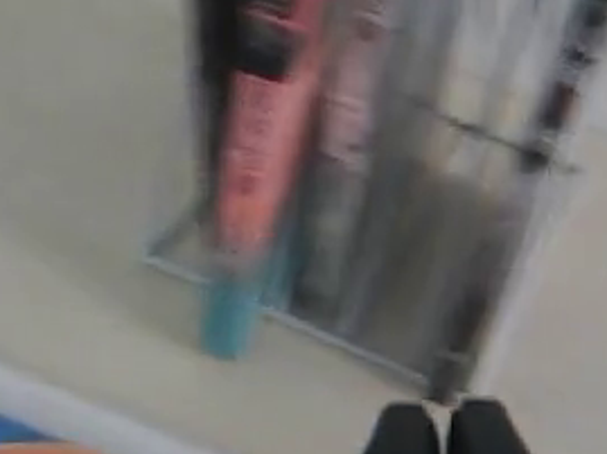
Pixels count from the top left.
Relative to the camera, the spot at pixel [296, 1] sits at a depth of 35.1 cm.
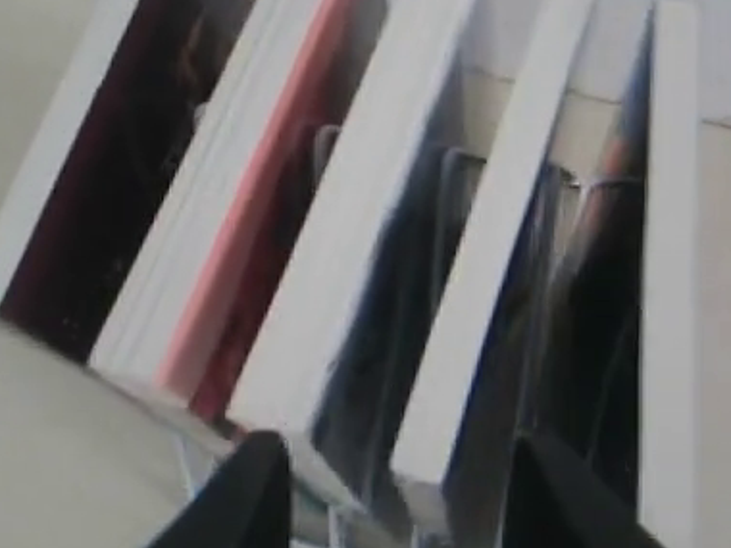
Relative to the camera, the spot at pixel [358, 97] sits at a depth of 22.8 cm.
